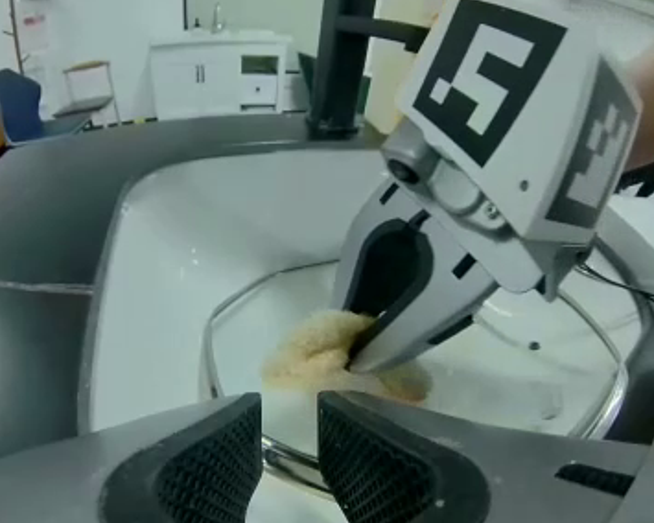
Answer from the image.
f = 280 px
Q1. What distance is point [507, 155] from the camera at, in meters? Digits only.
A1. 0.080

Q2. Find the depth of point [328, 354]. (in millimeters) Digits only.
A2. 152

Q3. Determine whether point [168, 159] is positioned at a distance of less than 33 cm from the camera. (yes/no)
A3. yes

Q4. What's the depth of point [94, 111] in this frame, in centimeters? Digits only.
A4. 134.3

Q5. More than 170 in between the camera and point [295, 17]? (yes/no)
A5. no

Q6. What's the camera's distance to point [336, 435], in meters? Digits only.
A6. 0.097

